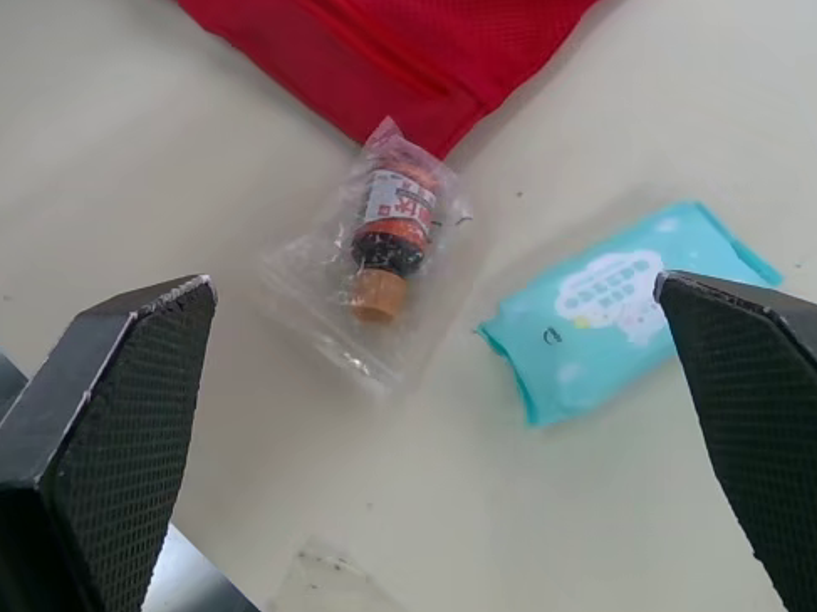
Operator: How far back from the lens is the plastic-wrapped packet @ (356, 285)?
A: 2.015 meters
B: 0.999 meters
C: 0.246 meters
D: 0.495 meters
Robot: C
Operator: What gripper opening do I need for the bottle (meters)?
Robot: 0.027 meters
Operator: Give me the depth of the teal tissue packet @ (584, 329).
A: 0.453 meters
B: 0.974 meters
C: 0.211 meters
Robot: C
